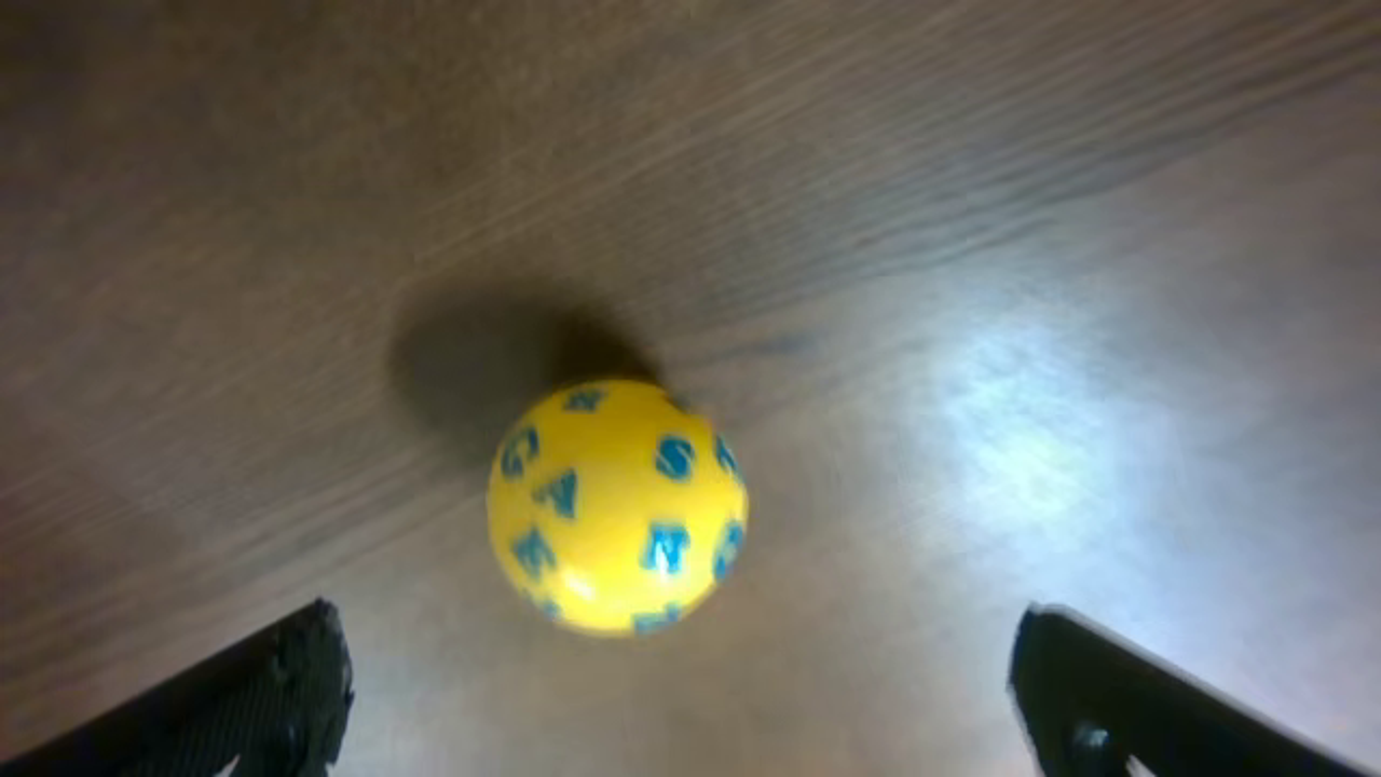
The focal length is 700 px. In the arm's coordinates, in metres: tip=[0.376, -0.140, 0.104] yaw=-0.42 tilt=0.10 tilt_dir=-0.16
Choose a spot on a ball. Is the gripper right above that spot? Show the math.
Ball: at (616, 482)
Where the gripper would land: (656, 419)
Error right in the picture ≈ -0.010 m
Error up in the picture ≈ -0.010 m
Picture right, in the arm's axes = (cos(yaw), sin(yaw)) = (cos(-0.42), sin(-0.42)) = (0.913, -0.408)
Picture up, in the arm's axes = (-sin(yaw), cos(yaw)) = (0.408, 0.913)
Move = error right * picture right + error up * picture up = -0.010 * (0.913, -0.408) + (-0.010) * (0.408, 0.913) = (-0.013, -0.005) m
Target = tip + move = (0.376, -0.140) + (-0.013, -0.005) = (0.363, -0.145) m
Distance to move = sqrt((-0.013)^2 + (-0.005)^2) = 0.014 m
Lined up (within 0.02 m)? 0.014 < 0.02, so yes
